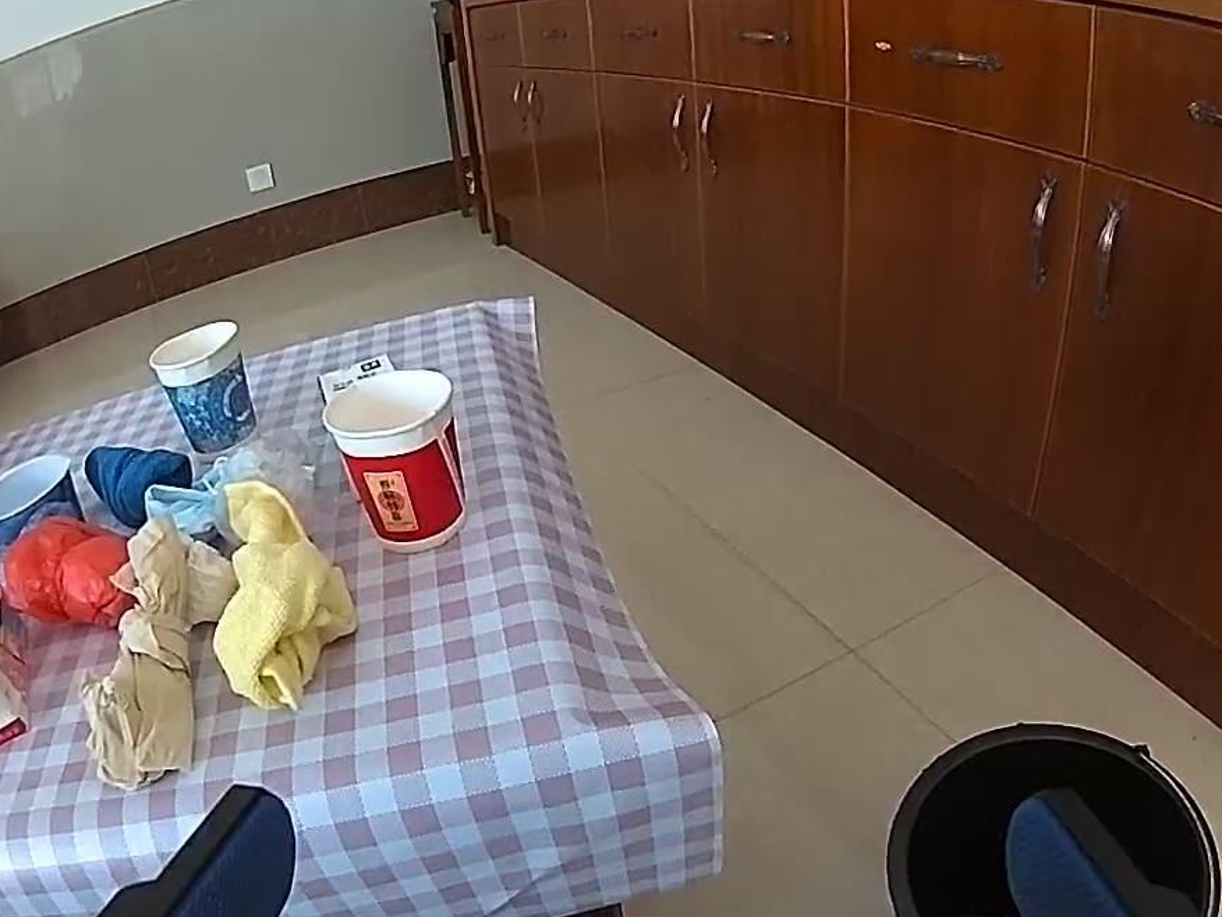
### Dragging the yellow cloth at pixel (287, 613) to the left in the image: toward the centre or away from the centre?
away from the centre

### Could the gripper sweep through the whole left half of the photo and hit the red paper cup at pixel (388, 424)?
yes

